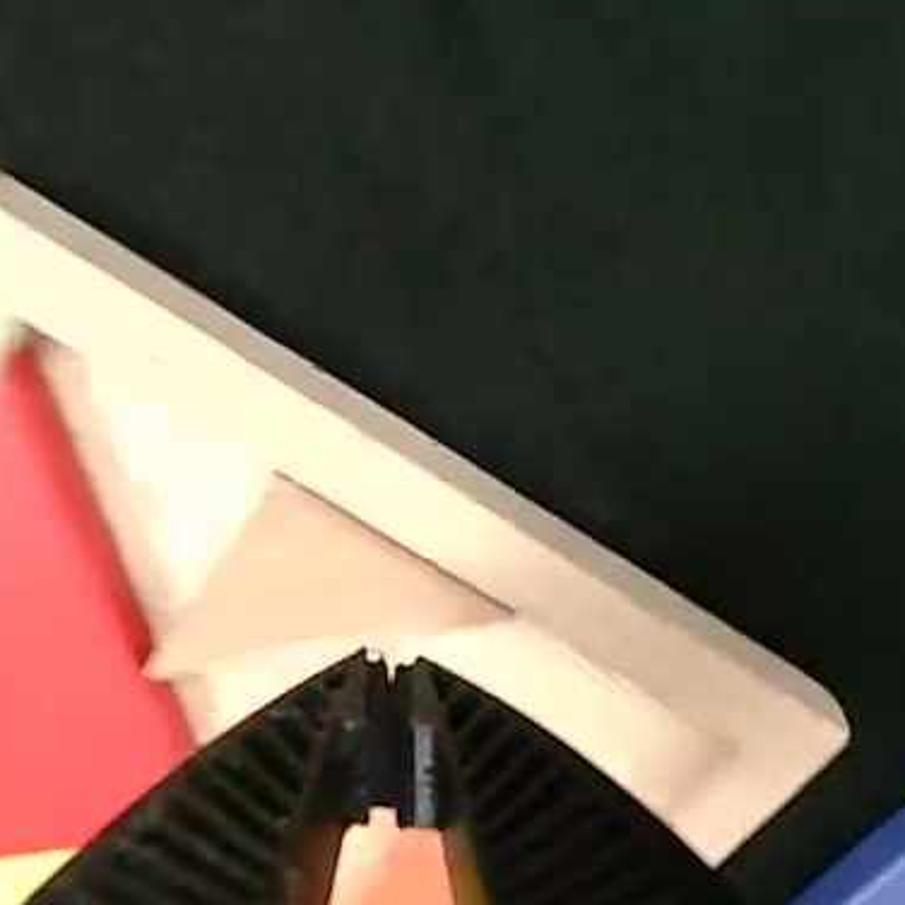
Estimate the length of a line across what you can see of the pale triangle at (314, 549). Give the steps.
True size ≈ 2.0 cm
Endpoints: (305, 489), (328, 639)
Size in pixels = √((328 - 305)² + (639 - 489)²) = 152 px
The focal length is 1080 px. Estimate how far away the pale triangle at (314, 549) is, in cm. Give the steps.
Depth = focal length × true size / size in pixels = 1080 × 2.0 / 152 = 14.2 cm
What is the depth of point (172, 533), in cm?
13.8
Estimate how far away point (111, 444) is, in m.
0.13
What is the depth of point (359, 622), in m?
0.14
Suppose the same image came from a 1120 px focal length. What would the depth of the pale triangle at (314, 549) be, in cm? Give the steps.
Depth = focal length × true size / size in pixels = 1120 × 2.0 / 152 = 14.7 cm
